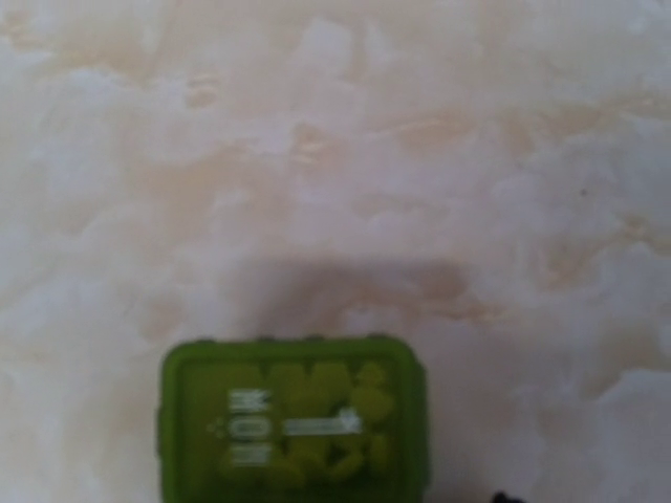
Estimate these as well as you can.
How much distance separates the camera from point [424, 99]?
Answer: 11.8 centimetres
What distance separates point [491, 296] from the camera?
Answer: 10.7 centimetres
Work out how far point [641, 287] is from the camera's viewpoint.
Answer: 10.7 centimetres
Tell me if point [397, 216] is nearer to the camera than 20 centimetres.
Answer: yes
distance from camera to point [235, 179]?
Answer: 11.4 centimetres
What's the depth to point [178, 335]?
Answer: 10.5 centimetres
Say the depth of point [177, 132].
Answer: 11.7 centimetres
